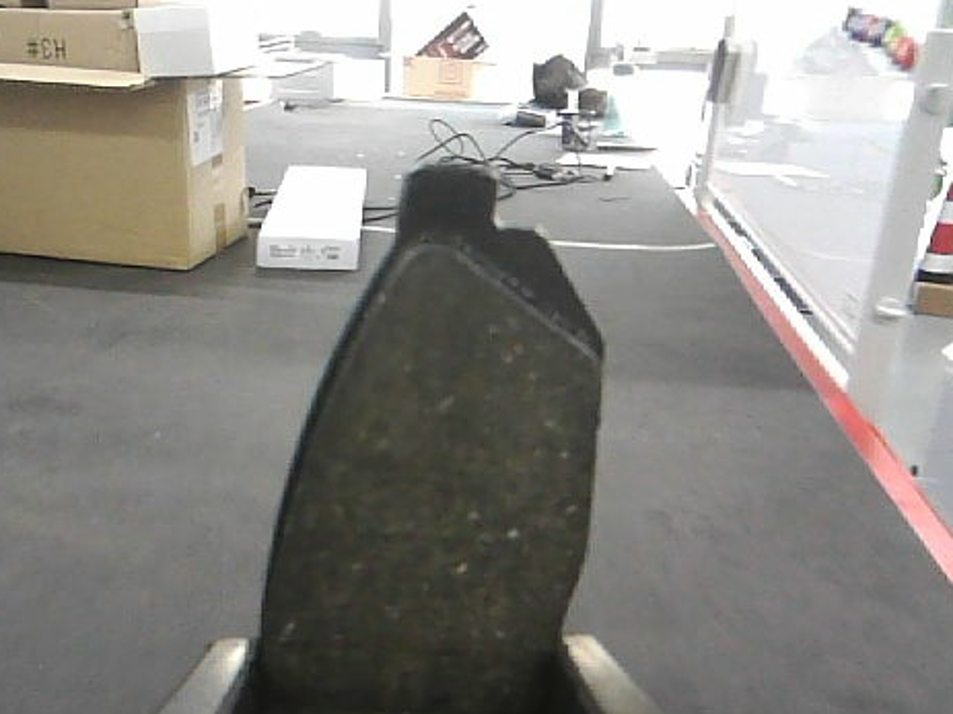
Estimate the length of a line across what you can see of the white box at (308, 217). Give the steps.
Real size ~ 14.4 cm
Edges: (266, 215), (362, 221)
Size in the image = sqrt((362 - 266)**2 + (221 - 215)**2) = 96 px
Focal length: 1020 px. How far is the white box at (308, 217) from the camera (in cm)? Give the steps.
Distance = focal length * real size / size in the image = 1020 * 14.4 / 96 = 153.0 cm
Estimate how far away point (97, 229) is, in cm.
137.6
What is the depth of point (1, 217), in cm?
139.2
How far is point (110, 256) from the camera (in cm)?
138.9
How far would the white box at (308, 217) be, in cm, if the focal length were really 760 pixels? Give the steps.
Distance = focal length * real size / size in the image = 760 * 14.4 / 96 = 114.0 cm
